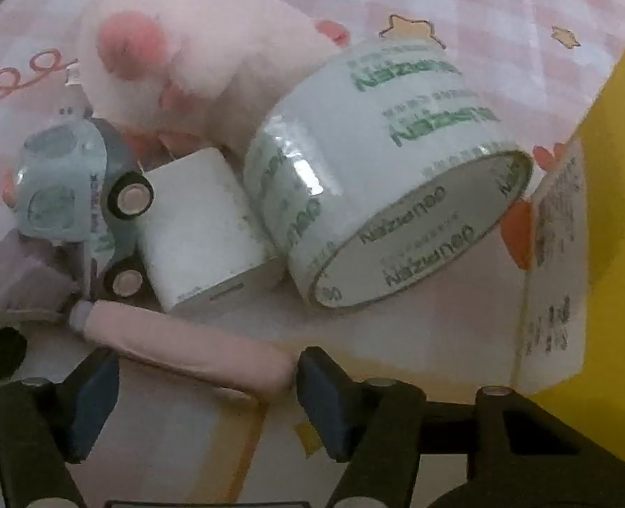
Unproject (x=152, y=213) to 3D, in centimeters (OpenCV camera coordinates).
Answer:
(-5.4, -1.4, 17.1)

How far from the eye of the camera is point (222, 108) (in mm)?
171

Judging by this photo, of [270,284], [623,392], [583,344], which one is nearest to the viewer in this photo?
[623,392]

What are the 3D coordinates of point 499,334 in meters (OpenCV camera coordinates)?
(0.073, 0.031, 0.193)

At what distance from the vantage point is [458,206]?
187 mm

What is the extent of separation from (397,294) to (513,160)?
69mm

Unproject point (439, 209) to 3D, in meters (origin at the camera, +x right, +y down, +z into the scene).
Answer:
(0.047, -0.016, 0.190)

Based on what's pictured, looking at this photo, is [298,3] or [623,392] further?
[298,3]

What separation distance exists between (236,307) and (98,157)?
0.074m

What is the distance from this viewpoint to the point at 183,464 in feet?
0.525

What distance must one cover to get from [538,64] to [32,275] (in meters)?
0.276

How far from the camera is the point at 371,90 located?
0.433 ft

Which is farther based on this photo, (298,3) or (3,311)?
(298,3)

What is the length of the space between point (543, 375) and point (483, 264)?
58 mm

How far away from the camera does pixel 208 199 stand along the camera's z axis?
0.175 metres

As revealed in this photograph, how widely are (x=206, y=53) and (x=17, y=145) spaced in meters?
0.115

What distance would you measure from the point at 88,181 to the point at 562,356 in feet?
0.503

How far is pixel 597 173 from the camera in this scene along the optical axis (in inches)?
6.17

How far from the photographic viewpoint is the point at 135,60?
152 millimetres

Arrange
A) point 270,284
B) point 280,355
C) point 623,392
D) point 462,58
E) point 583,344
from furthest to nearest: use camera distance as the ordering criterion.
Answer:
point 462,58, point 270,284, point 280,355, point 583,344, point 623,392

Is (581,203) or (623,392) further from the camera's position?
(581,203)

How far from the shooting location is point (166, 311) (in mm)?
163

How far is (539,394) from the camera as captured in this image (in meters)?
0.156
